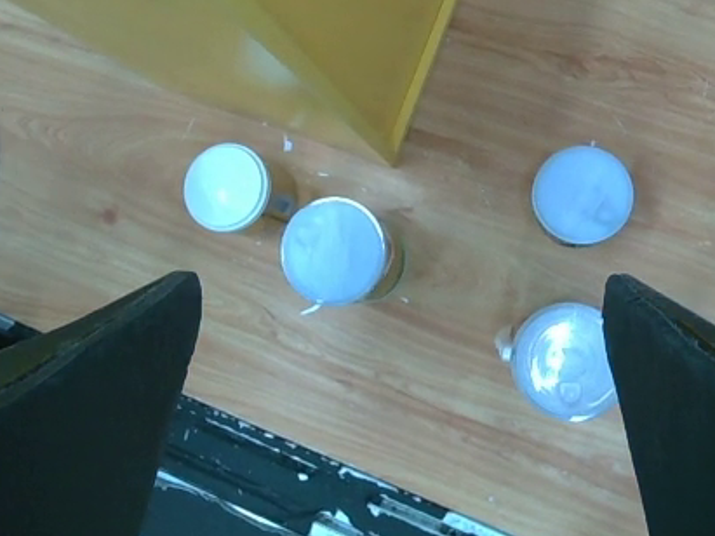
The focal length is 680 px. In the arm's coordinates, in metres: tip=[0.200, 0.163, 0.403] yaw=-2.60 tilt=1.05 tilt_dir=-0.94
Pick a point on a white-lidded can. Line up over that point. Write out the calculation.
White-lidded can: at (230, 187)
Where the gripper would land: (501, 316)
Gap right in the image ≈ -0.195 m
Gap up in the image ≈ 0.094 m
Image right, in the arm's axes = (cos(yaw), sin(yaw)) = (cos(-2.60), sin(-2.60)) = (-0.857, -0.516)
Image up, in the arm's axes = (-sin(yaw), cos(yaw)) = (0.516, -0.857)
Move = gap right * image right + gap up * image up = -0.195 * (-0.857, -0.516) + 0.094 * (0.516, -0.857) = (0.216, 0.020) m
New position = tip + move = (0.200, 0.163) + (0.216, 0.020) = (0.416, 0.183) m
Length of the move = sqrt(0.216^2 + 0.020^2) = 0.217 m
Already lined up (within 0.02 m)? 0.217 >= 0.02, so no
